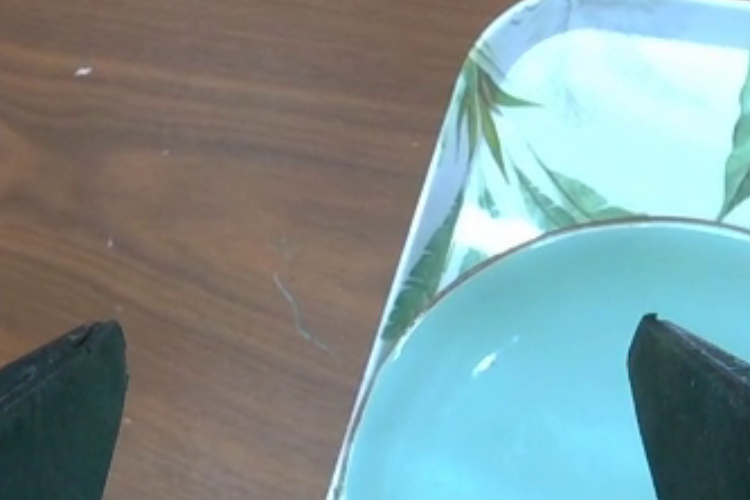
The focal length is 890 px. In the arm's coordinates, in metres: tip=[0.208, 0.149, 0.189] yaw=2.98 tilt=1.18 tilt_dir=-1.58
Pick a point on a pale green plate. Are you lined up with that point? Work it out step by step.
Pale green plate: pixel (496, 431)
Going straight down, the gripper lands at: (549, 411)
Gap right in the picture ≈ -0.018 m
Gap up in the picture ≈ -0.006 m
Picture right, in the arm's axes = (cos(yaw), sin(yaw)) = (cos(2.98), sin(2.98)) = (-0.987, 0.161)
Picture up, in the arm's axes = (-sin(yaw), cos(yaw)) = (-0.161, -0.987)
Move = gap right × picture right + gap up × picture up = -0.018 × (-0.987, 0.161) + (-0.006) × (-0.161, -0.987) = (0.019, 0.003) m
New position = tip + move = (0.208, 0.149) + (0.019, 0.003) = (0.227, 0.152) m
Length of the move = √(0.019² + 0.003²) = 0.019 m
Lined up (within 0.02 m)? 0.019 < 0.02, so yes
